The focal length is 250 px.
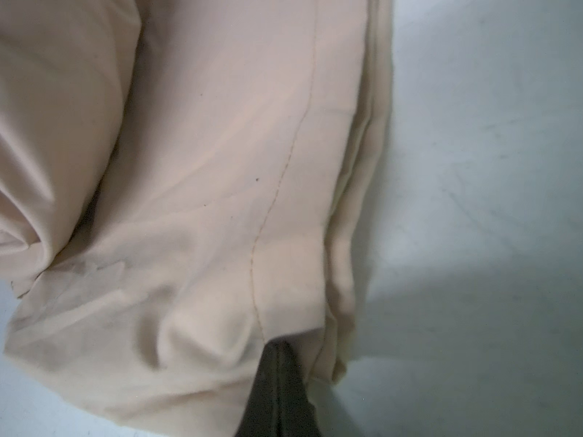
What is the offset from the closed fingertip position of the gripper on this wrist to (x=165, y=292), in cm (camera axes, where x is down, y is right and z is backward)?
(-1.2, -6.2, -3.4)

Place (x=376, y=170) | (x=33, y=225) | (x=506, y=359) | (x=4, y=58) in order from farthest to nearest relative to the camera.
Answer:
1. (x=33, y=225)
2. (x=4, y=58)
3. (x=376, y=170)
4. (x=506, y=359)

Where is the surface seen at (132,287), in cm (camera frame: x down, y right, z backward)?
(3.8, -9.3, -13.9)

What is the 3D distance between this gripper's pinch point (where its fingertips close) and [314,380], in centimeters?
1.6

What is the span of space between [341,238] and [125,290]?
130 millimetres

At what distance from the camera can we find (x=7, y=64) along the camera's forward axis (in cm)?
12.5

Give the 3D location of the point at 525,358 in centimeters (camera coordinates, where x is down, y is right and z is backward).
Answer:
(3.5, 6.2, -6.9)

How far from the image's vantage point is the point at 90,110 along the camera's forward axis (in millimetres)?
159

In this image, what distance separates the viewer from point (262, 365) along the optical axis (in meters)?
0.080

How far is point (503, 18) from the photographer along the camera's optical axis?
3.56 inches

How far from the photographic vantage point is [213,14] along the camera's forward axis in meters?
0.159

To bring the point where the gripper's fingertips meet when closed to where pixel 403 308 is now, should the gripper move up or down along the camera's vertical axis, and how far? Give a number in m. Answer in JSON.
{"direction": "up", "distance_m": 0.021}

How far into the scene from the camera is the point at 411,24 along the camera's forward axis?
0.104 m

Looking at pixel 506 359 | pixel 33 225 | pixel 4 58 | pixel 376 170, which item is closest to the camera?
pixel 506 359

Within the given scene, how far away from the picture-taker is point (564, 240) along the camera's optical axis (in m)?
0.071

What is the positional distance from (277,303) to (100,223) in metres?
0.164

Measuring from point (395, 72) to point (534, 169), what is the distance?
5.8 centimetres

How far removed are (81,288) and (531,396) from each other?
0.766 ft

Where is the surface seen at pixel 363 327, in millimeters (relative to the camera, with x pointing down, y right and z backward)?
(36, 25, -88)

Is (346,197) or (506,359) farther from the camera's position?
(346,197)

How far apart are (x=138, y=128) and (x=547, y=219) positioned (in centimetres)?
23.3

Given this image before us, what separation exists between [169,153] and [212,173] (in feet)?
0.160

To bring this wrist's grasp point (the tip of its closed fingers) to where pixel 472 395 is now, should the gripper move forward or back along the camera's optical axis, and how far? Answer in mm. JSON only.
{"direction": "back", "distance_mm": 23}

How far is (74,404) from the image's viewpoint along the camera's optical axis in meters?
0.146

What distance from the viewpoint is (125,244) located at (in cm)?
15.8

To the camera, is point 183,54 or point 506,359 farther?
point 183,54

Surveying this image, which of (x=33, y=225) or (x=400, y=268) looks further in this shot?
(x=33, y=225)
